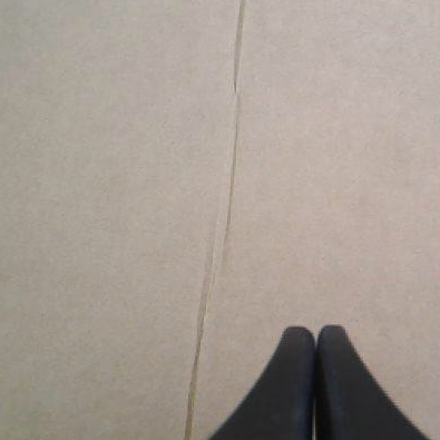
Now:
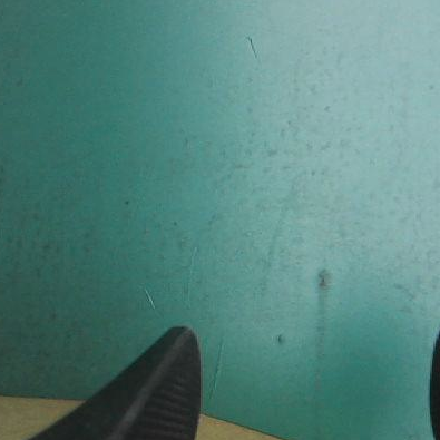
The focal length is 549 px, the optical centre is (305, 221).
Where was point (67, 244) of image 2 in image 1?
out of view
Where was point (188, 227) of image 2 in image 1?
out of view
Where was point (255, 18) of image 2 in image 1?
out of view
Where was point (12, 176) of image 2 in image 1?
out of view
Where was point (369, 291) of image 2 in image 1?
out of view
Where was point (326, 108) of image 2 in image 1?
out of view
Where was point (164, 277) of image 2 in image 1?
out of view
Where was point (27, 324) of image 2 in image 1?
out of view
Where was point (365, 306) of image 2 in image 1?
out of view
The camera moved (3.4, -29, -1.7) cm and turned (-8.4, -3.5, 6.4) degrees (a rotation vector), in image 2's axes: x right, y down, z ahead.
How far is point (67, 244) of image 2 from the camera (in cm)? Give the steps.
Match in image 1: out of view, so can't triangulate
Depth by eye ≈ 31.1 cm
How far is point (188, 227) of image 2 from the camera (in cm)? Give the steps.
Match in image 1: out of view, so can't triangulate
Depth by eye ≈ 30.5 cm
